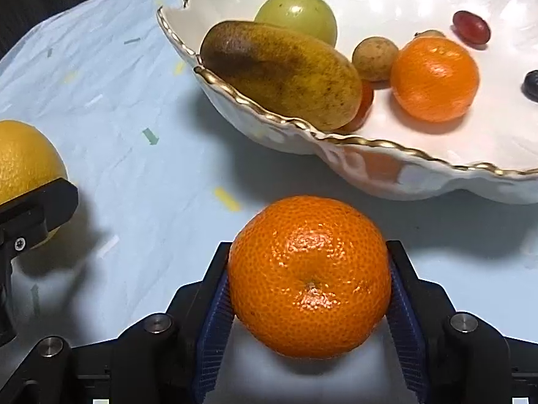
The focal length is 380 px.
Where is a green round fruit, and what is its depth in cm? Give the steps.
Position in the image: (297, 15)
Edges: (264, 1), (337, 24)
Size in the image = sqrt((337 - 264)^2 + (24 - 1)^2) = 77 px
Actual size ≈ 4.1 cm
Distance from the camera = focal length * actual size / size in the image = 380 * 4.1 / 77 = 20.2 cm
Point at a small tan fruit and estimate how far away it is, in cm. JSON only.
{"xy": [376, 57], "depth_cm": 19.0}
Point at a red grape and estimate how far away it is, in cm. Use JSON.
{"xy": [472, 26], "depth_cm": 22.2}
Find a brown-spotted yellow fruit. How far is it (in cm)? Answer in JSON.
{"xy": [281, 73], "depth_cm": 12.7}
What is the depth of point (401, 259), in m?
0.10
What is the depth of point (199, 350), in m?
0.07
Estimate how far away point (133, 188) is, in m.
0.18
